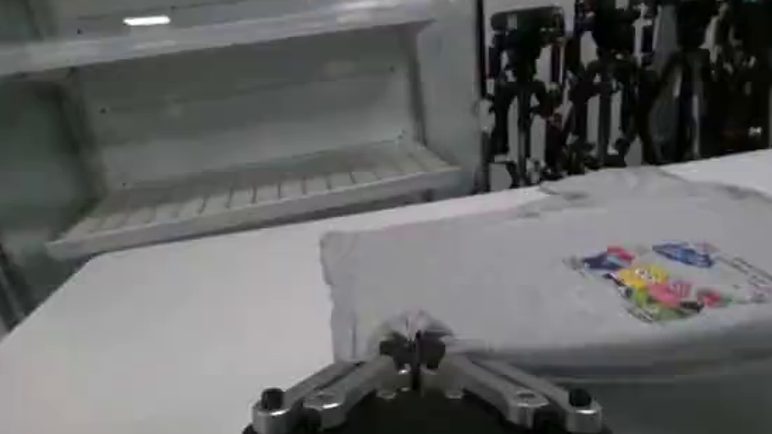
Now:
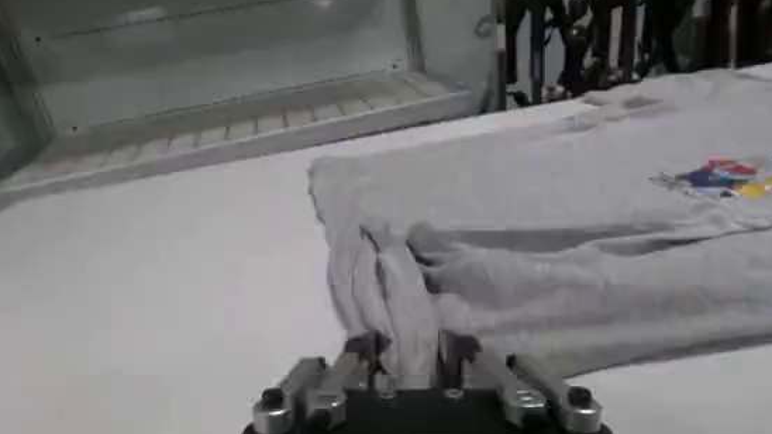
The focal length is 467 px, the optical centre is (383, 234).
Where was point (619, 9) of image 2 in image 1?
[596, 96]
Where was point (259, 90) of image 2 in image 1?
[283, 156]
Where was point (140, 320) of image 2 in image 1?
[201, 349]
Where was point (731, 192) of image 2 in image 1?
[612, 275]
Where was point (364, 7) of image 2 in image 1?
[376, 88]
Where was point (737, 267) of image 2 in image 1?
[587, 329]
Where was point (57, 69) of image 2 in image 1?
[115, 136]
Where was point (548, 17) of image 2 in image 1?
[533, 102]
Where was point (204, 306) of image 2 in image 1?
[244, 341]
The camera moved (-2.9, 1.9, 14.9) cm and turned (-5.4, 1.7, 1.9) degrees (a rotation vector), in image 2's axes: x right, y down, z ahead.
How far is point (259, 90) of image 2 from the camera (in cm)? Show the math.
Match in image 1: (283, 156)
Lens distortion: small
Corrected for the turn = (283, 156) rotated by (5.4, -1.7, -1.9) degrees = (263, 113)
Parallax in y = 113 - 90 = 23 px
Pixels from centre = 113 - 234 = -121 px
Depth = (focal length × move down - pixels from centre × move ahead) / parallax = (467 × 1.9 - (-121) × 14.9) / 23 = (887.3 - (-1802.9)) / 23 = 2690.2 / 23 = 117.0 cm
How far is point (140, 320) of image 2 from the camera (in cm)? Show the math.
Match in image 1: (201, 349)
Lens distortion: small
Corrected for the turn = (201, 349) rotated by (5.4, -1.7, -1.9) degrees = (192, 310)
Parallax in x = 192 - 140 = 52 px
Pixels from centre = 192 - 383 = -191 px
Depth = (focal length × move right - pixels from centre × move ahead) / parallax = (467 × (-2.9) - (-191) × 14.9) / 52 = (-1354.3 - (-2845.9)) / 52 = 1491.6 / 52 = 28.7 cm
